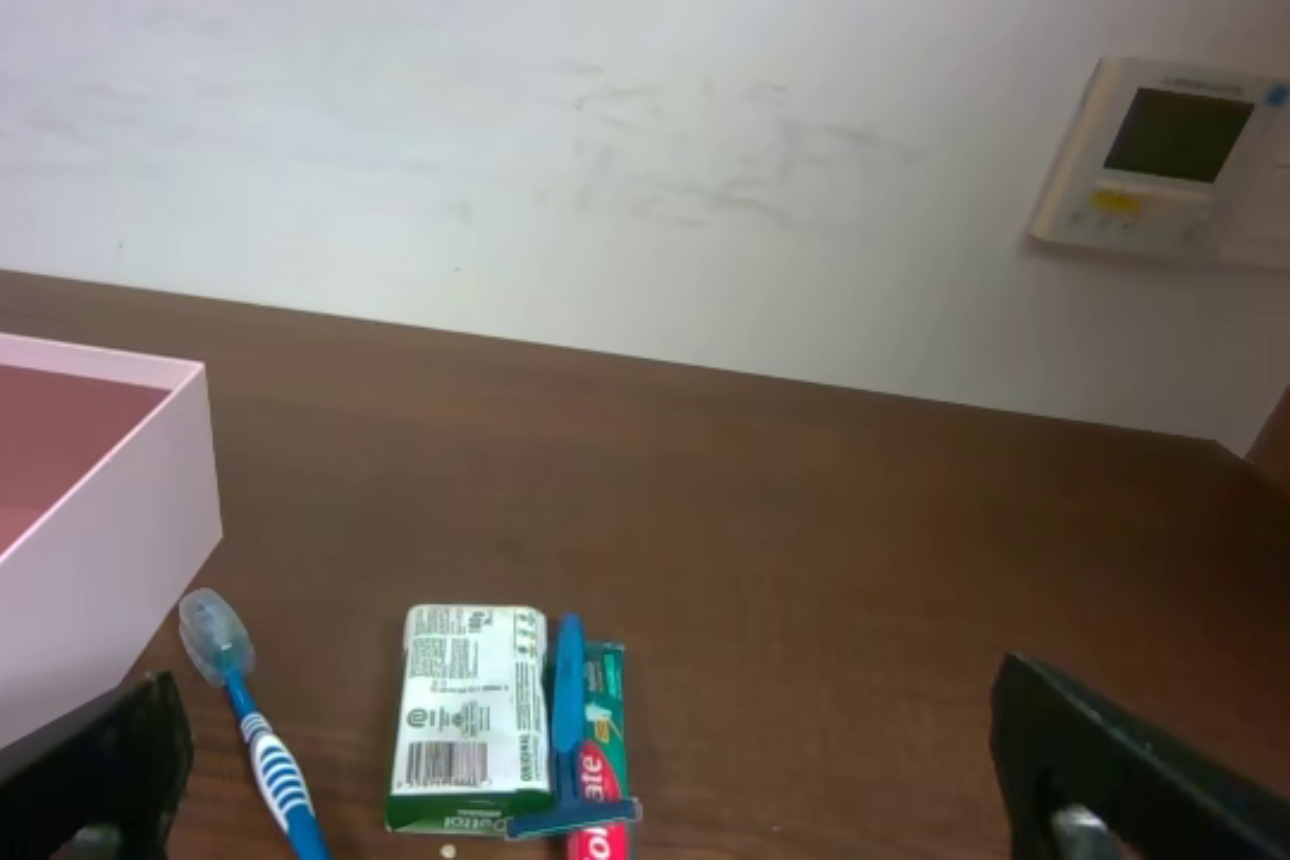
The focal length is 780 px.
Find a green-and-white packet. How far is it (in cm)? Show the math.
Pixel: (476, 720)
Endpoints: (397, 721), (548, 721)
Span in the image = 548 - 397 = 151 px
Actual span ≈ 5.0 cm
Distance = focal length × actual span / span in the image = 780 × 5.0 / 151 = 25.8 cm
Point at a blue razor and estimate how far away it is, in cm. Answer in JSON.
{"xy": [567, 696], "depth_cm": 27.9}
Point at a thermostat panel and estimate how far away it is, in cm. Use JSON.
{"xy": [1164, 154], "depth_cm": 52.9}
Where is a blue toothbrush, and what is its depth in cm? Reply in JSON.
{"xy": [259, 727], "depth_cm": 26.6}
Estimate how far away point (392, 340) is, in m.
0.596
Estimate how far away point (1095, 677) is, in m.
0.367
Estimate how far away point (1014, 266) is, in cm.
58.1
